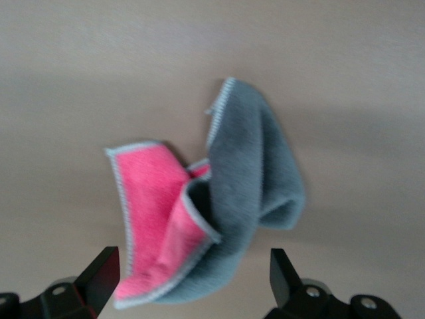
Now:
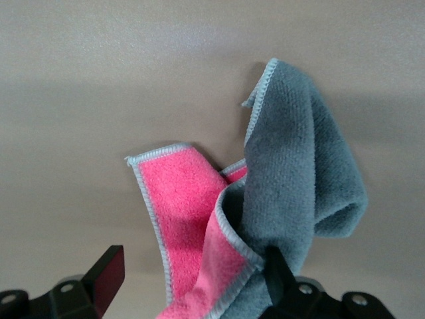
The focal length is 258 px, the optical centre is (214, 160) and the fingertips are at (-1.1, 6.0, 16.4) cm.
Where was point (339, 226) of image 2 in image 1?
[281, 219]
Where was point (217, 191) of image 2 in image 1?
[181, 183]
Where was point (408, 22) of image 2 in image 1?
[340, 55]
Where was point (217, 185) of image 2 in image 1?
[181, 178]
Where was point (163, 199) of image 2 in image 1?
[134, 186]
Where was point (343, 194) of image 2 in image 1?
[283, 191]
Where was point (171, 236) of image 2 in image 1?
[138, 220]
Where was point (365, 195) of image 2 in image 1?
[302, 194]
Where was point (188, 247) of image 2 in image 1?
[153, 230]
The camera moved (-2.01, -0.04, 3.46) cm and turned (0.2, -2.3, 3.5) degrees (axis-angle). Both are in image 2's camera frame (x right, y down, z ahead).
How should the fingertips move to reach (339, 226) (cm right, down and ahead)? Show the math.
Same point in image 1: (281, 219)
Lens distortion: small
Corrected for the turn = (281, 219) rotated by (-0.2, 2.3, -3.5) degrees = (296, 216)
Disparity in x = 296 - 339 = -43 px
Pixels from centre = 296 - 214 = 82 px
Depth = (focal length * move right - pixels from centre * move ahead) / disparity = (258 * (-2.01) - 82 * 3.46) / (-43) = (-518.58 - 283.72) / (-43) = -802.3 / (-43) = 18.7 cm
Right of the camera = (x - centre x) * depth / focal length = (339 - 214) * 18.7 / 258 = 9.1 cm
Down from the camera = (y - centre y) * depth / focal length = (226 - 160) * 18.7 / 258 = 4.8 cm
From the fingertips = (right, down, depth) - fingertips = (9.1, 4.8, 18.7) - (-1.1, 6.0, 16.4) = (10.2, -1.2, 2.3) cm
Between the fingers? no
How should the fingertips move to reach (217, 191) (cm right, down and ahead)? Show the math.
Same point in image 1: (181, 183)
Lens distortion: small
Corrected for the turn = (181, 183) rotated by (-0.2, 2.3, -3.5) degrees = (193, 185)
Disparity in x = 193 - 217 = -24 px
Pixels from centre = 193 - 214 = -21 px
Depth = (focal length * move right - pixels from centre * move ahead) / disparity = (258 * (-2.01) - (-21) * 3.46) / (-24) = (-518.58 - (-72.66)) / (-24) = -445.92 / (-24) = 18.6 cm
Right of the camera = (x - centre x) * depth / focal length = (217 - 214) * 18.6 / 258 = 0.2 cm
Down from the camera = (y - centre y) * depth / focal length = (191 - 160) * 18.6 / 258 = 2.2 cm
From the fingertips = (right, down, depth) - fingertips = (0.2, 2.2, 18.6) - (-1.1, 6.0, 16.4) = (1.3, -3.8, 2.2) cm
Between the fingers? no
